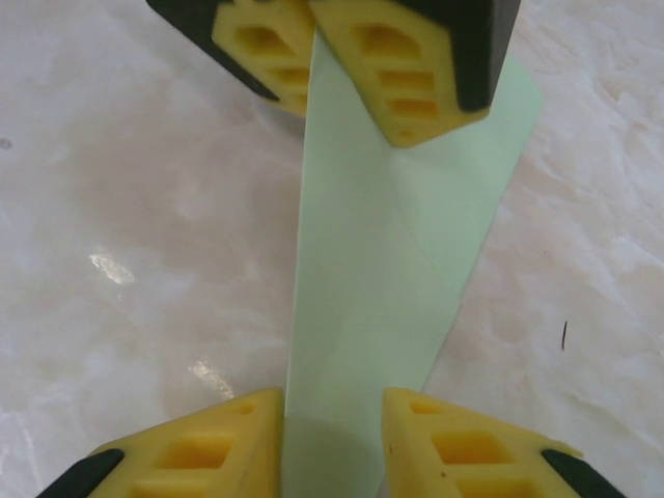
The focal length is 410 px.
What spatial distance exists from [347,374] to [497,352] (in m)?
0.05

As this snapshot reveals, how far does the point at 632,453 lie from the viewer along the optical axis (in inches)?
4.73

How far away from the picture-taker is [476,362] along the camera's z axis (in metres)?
0.12

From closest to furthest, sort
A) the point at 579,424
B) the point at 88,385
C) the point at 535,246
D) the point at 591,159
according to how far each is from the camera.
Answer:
the point at 88,385 → the point at 579,424 → the point at 535,246 → the point at 591,159

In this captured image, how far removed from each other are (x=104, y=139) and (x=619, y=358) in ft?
0.59

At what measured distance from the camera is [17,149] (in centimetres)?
11.8

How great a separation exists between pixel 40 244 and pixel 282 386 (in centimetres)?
7.6

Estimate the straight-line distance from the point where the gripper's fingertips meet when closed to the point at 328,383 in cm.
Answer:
0.9

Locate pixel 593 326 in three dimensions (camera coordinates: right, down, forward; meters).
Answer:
(0.087, 0.024, 0.135)

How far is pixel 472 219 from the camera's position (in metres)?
0.14

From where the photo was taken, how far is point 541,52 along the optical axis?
0.18 metres

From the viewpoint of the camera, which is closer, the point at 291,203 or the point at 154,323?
the point at 154,323

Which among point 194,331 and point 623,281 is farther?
point 623,281

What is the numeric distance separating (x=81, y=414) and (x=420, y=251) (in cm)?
10.1

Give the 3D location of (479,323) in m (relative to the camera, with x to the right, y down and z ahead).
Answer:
(0.046, 0.022, 0.127)

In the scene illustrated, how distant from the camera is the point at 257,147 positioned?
135 mm

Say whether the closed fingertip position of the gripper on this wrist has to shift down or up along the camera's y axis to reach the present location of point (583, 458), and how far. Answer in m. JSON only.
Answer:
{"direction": "down", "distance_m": 0.024}

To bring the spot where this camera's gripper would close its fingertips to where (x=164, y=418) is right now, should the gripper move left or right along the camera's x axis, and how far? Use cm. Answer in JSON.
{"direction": "left", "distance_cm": 4.2}

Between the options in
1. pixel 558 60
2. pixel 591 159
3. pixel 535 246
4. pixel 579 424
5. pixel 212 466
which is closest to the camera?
pixel 212 466

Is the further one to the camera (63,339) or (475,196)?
(475,196)

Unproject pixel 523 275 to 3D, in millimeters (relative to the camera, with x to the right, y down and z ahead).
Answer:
(64, 7, 137)

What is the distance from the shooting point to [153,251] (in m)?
0.12

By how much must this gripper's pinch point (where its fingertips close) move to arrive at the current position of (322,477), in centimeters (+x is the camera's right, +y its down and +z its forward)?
(-0.3, 1.9, 0.4)

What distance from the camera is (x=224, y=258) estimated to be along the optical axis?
118mm

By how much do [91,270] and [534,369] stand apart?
13.2 centimetres

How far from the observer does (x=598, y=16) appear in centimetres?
20.6

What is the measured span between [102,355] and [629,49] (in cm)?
26.1
